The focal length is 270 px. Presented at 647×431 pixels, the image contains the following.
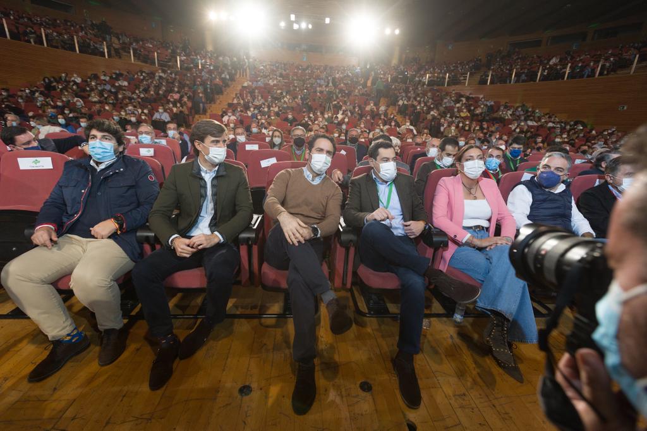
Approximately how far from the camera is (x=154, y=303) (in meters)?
1.52

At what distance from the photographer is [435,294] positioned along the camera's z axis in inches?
89.4

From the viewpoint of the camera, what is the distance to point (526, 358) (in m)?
1.75

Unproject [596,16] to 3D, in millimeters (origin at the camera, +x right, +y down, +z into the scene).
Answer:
(13469, -9826, 13391)

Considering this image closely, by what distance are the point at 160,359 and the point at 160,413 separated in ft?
0.95

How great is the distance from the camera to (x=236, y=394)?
1.41 meters

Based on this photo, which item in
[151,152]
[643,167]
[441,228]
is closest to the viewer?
[643,167]

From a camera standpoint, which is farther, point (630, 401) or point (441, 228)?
point (441, 228)

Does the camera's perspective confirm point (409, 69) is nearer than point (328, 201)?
No

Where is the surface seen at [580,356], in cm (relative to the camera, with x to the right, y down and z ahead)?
(43, 24, 46)

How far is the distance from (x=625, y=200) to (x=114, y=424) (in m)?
1.88

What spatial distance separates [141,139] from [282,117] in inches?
308

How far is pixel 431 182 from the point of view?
2213 mm

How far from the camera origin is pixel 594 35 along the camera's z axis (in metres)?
13.8

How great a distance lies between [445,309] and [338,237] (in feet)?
3.70

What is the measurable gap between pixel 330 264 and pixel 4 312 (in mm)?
2362

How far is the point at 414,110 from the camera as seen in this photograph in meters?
12.6

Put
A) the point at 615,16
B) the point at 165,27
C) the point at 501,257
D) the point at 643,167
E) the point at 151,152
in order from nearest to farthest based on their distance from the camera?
the point at 643,167
the point at 501,257
the point at 151,152
the point at 615,16
the point at 165,27

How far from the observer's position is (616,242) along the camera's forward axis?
1.25ft

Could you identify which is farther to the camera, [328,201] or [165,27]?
[165,27]

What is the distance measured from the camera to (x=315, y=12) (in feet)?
62.1

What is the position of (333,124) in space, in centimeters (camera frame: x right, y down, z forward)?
(40, -349, 1038)

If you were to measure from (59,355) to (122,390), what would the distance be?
0.46 m
